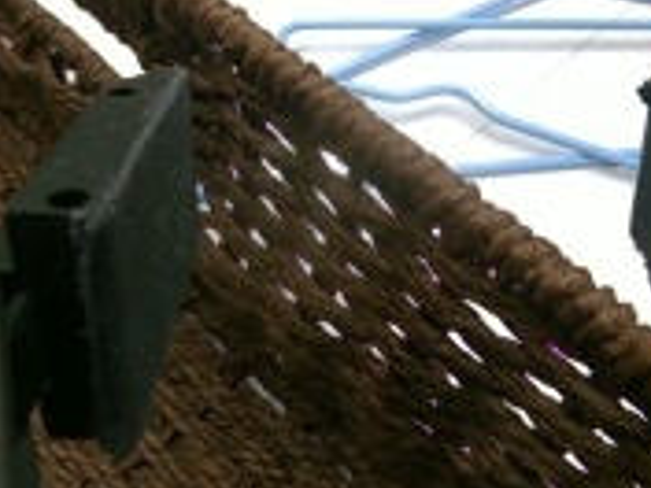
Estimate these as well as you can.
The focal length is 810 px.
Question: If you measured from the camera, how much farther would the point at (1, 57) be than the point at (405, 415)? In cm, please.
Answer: Close to 6.4cm.

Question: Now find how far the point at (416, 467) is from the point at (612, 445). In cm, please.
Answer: My estimate is 6.6cm.

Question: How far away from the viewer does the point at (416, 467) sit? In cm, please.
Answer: Close to 18.9cm.

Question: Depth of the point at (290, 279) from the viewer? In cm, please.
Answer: Depth: 18.2cm.

